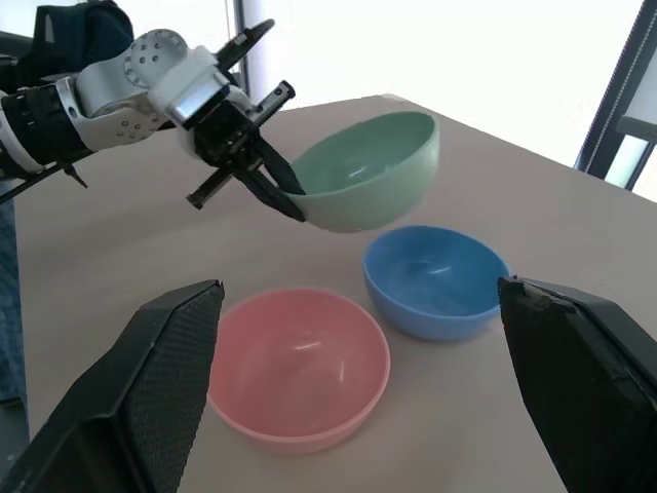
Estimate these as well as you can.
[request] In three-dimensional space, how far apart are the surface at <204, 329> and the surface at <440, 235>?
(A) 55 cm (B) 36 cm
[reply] (B) 36 cm
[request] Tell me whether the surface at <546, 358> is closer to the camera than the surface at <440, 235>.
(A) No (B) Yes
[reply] (B) Yes
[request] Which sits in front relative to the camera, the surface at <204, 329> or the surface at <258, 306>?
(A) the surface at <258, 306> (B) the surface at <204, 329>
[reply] (B) the surface at <204, 329>
